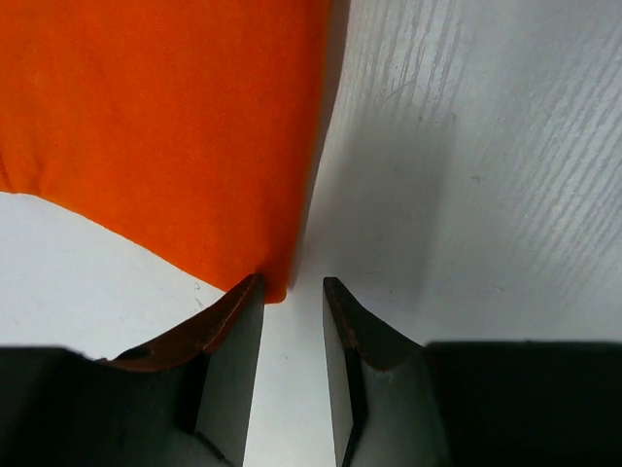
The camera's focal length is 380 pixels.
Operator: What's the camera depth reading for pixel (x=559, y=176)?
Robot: Depth: 10.9 centimeters.
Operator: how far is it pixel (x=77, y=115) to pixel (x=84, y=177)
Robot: I get 2.8 centimeters.
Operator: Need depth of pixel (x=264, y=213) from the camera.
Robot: It's about 14.5 centimeters away.
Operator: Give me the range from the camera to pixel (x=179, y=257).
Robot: Its depth is about 17.1 centimeters.
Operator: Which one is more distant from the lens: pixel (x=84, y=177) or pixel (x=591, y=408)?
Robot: Pixel (x=84, y=177) sits farther back.
